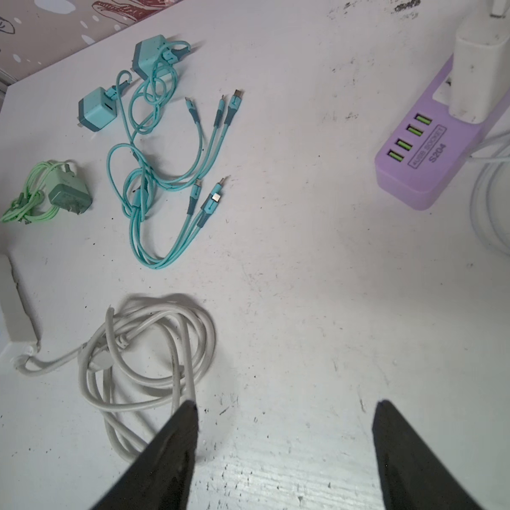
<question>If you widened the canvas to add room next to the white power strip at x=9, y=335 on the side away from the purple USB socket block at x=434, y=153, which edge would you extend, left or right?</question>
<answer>left</answer>
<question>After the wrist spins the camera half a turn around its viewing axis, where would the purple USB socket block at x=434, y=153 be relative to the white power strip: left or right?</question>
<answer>left</answer>
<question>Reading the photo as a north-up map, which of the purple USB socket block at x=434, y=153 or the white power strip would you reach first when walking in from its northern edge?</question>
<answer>the purple USB socket block</answer>
